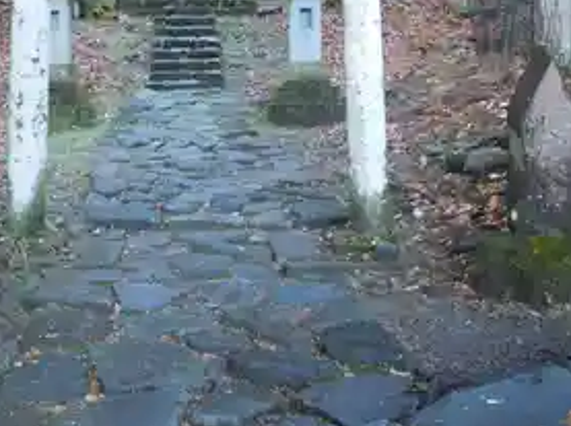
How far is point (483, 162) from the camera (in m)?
7.684
